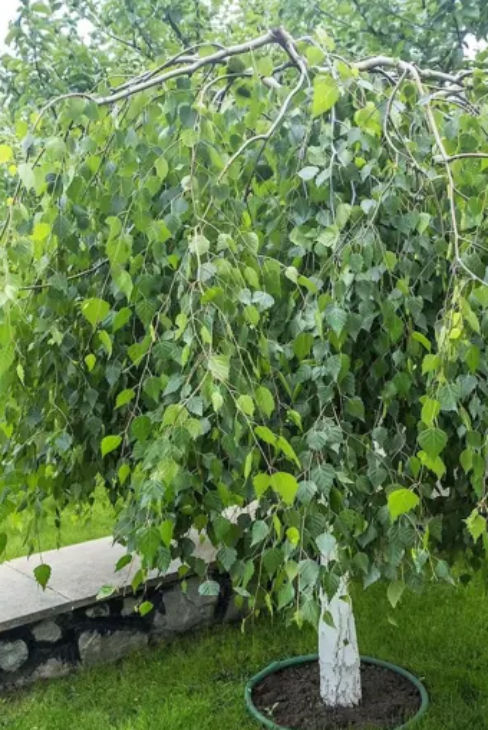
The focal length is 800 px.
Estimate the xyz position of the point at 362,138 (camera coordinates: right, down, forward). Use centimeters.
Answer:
(23, -44, 158)

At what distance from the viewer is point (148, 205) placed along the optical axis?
1.57m

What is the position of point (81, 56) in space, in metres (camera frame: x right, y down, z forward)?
(-0.64, -1.22, 3.20)

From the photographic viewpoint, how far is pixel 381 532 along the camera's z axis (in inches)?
63.4

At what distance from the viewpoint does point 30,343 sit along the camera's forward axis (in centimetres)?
171

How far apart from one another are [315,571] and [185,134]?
0.82m

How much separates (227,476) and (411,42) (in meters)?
2.28

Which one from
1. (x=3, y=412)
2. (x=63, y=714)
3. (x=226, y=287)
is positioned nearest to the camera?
(x=226, y=287)

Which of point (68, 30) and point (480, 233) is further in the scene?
point (68, 30)

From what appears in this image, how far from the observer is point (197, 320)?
1.38 metres

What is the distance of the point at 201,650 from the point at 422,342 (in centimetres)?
230

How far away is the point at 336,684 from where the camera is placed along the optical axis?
2.81 meters

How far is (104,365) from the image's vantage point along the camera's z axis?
1.77 metres

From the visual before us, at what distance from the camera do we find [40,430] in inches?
66.9

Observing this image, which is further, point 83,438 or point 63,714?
point 63,714

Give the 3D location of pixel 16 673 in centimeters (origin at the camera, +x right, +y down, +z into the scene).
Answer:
(-85, 116, 302)

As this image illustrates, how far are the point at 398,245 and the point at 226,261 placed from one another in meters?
0.45

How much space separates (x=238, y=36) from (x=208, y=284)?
238cm

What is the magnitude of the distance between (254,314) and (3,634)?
2098mm

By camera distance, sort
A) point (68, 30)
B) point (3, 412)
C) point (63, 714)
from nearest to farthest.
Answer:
point (3, 412) → point (63, 714) → point (68, 30)

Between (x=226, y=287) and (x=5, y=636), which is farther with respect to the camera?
(x=5, y=636)

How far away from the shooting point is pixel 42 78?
317cm

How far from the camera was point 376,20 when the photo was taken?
304 centimetres
